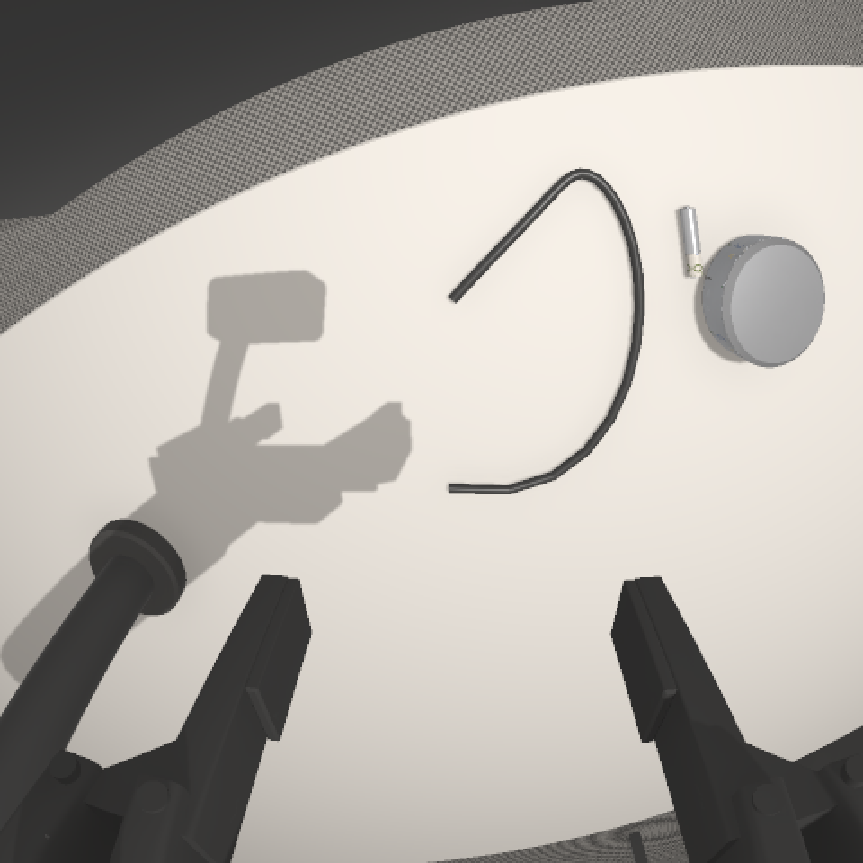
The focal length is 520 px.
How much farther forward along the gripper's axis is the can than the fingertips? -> 8.5 inches
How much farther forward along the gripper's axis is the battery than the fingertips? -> 9.4 inches
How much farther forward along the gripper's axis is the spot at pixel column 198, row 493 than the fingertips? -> 9.1 inches
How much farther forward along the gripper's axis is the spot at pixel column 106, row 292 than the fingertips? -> 9.1 inches
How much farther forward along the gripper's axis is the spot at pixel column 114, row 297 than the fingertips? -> 9.1 inches
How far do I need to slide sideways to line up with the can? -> right: 7.3 inches
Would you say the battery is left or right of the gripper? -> right
